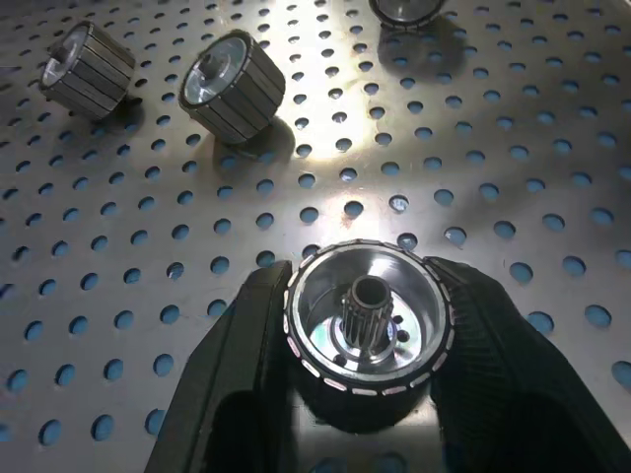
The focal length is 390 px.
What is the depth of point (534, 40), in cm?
16.9
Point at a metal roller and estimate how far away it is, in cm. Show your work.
Position in the image: (233, 88)
Opposite edges: (199, 55), (268, 123)
Apparent size = √((268 - 199)² + (123 - 55)²) = 97 px
True size ≈ 3.6 cm
Distance = focal length · true size / apparent size = 390 · 3.6 / 97 = 14.5 cm
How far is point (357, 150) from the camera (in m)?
0.145
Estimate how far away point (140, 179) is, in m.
0.152
